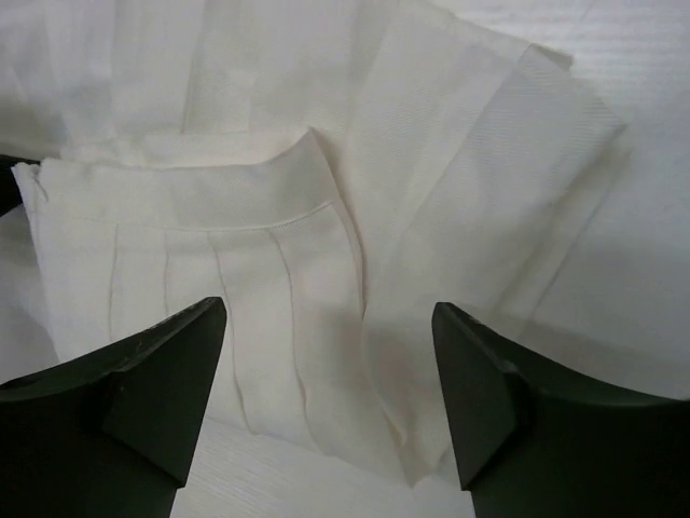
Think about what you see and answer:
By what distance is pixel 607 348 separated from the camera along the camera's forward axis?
0.547 feet

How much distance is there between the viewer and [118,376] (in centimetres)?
8.2

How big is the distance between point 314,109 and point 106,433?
172mm

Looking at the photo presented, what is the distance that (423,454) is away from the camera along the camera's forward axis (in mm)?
216

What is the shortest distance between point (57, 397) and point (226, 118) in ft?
0.658

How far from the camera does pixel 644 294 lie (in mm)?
157

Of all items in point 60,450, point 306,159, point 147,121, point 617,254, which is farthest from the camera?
point 147,121

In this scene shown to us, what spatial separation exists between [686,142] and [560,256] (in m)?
0.055

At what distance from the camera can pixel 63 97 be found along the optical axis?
306 mm

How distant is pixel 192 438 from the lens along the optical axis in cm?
12.1

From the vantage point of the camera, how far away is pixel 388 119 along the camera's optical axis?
18.8 cm

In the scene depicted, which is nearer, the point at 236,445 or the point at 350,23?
the point at 350,23

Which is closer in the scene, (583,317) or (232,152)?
(583,317)

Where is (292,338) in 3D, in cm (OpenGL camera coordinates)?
(-2.9, -4.0, -23.1)

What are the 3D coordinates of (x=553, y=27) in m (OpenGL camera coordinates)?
(0.078, 0.088, -0.156)

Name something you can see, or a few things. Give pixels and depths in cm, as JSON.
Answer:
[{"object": "clothing", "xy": [270, 248], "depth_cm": 22.7}]

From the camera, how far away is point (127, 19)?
0.855ft

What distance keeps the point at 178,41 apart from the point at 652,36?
0.765 ft
